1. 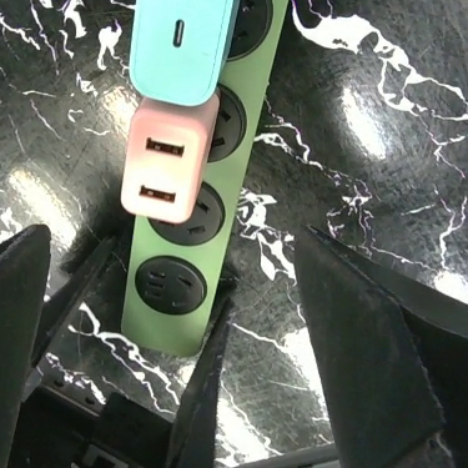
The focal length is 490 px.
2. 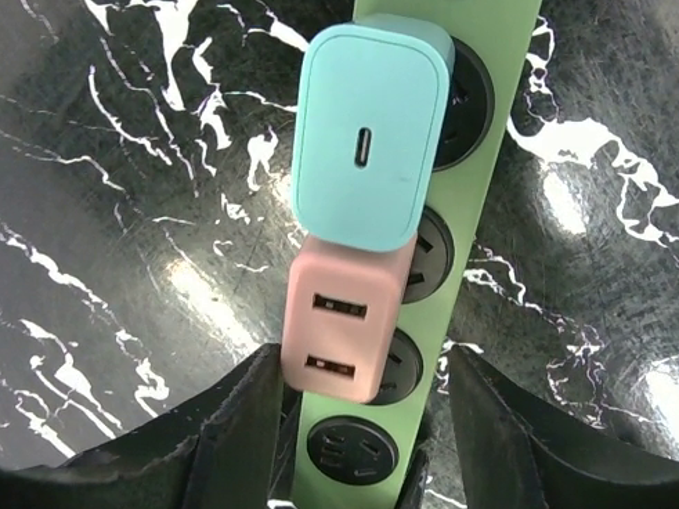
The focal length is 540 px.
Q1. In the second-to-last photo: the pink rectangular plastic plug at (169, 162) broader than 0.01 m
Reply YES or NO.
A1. YES

